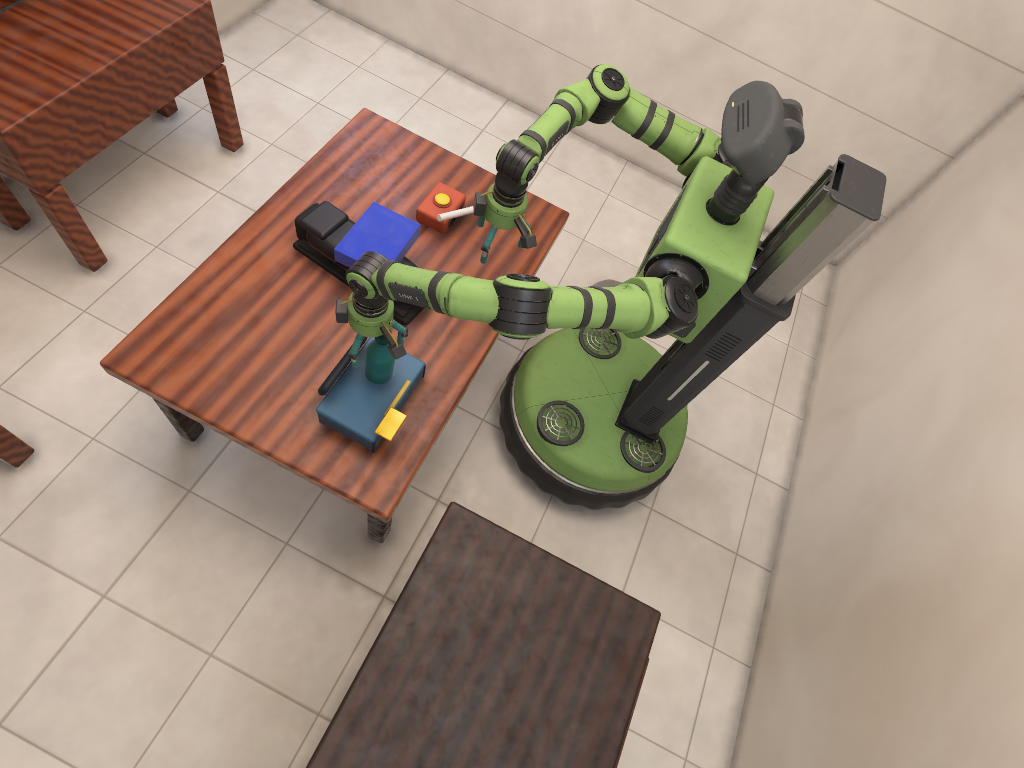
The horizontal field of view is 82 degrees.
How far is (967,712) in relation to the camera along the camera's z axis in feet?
3.335

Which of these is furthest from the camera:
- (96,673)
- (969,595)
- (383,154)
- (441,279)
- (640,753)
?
(383,154)

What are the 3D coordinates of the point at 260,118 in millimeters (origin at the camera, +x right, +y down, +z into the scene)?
(-966, -1020, 2245)

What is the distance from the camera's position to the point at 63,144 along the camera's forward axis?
4.977 ft

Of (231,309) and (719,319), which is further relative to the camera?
(231,309)

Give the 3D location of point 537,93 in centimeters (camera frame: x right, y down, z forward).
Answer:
(11.0, -125.2, 252.0)

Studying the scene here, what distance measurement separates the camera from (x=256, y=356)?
131.6 cm

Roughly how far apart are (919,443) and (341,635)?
5.075ft

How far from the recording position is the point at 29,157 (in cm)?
145.1

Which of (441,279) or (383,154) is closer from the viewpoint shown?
(441,279)

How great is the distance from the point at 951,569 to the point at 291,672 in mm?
1498

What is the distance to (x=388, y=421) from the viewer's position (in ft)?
4.013

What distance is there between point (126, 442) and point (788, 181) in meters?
2.492

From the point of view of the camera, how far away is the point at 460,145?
240.9 centimetres

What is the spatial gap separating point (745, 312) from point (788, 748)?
104.3cm

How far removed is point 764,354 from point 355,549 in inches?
64.34

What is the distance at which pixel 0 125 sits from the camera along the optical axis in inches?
53.94

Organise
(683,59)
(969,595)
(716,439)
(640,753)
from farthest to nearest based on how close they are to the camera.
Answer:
(683,59) → (716,439) → (640,753) → (969,595)

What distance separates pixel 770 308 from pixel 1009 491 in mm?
605

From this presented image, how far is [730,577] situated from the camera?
1794 millimetres

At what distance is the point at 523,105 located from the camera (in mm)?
2594

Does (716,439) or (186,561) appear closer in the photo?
(186,561)

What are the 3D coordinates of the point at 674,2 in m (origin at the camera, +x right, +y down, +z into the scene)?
(0.564, -1.325, 2.031)
